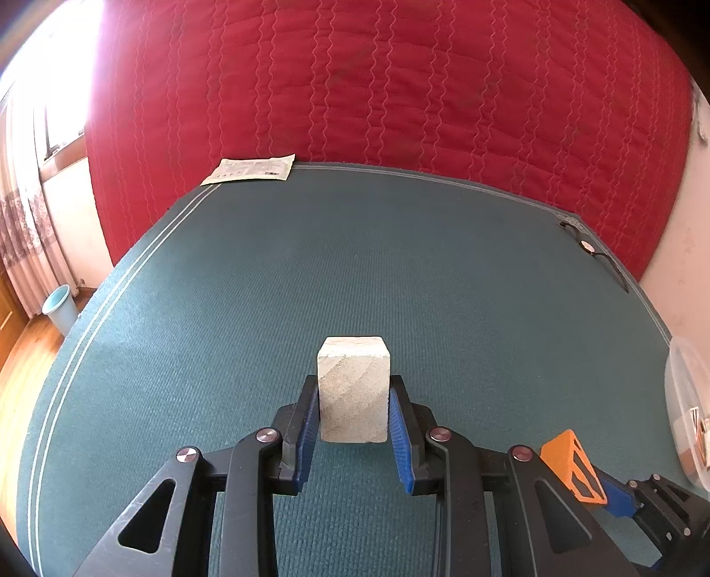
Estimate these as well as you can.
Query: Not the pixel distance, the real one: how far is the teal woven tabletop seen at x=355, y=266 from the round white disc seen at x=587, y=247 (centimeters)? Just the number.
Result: 41.4
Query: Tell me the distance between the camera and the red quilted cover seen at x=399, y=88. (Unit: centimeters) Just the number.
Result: 34.8
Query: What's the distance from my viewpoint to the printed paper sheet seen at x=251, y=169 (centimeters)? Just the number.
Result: 38.5
